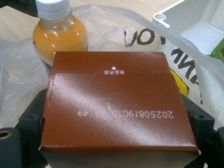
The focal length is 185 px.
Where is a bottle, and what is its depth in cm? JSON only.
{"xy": [57, 27], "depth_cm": 17.1}
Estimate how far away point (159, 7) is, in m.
0.43
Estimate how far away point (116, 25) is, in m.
0.28
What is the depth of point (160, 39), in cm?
24.8
